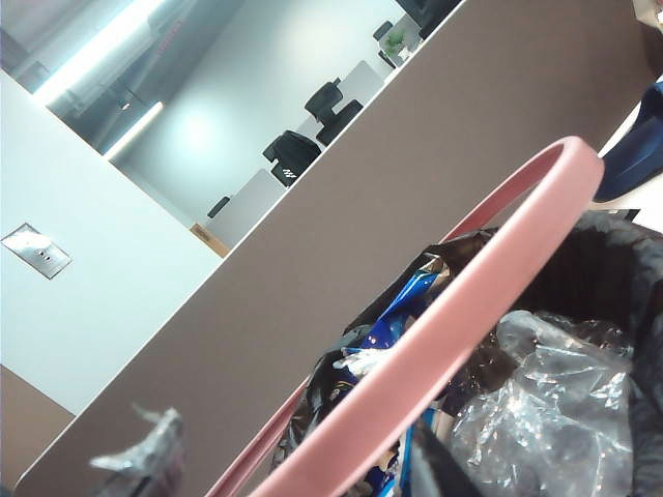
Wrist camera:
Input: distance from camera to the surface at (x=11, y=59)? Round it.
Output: About 3.7 m
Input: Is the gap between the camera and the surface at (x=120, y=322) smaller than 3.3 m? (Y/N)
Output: Y
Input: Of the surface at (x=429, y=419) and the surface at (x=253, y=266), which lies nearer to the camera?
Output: The surface at (x=429, y=419)
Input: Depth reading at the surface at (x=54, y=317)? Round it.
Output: About 1.7 m
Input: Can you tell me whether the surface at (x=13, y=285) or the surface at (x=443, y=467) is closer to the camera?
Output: The surface at (x=443, y=467)
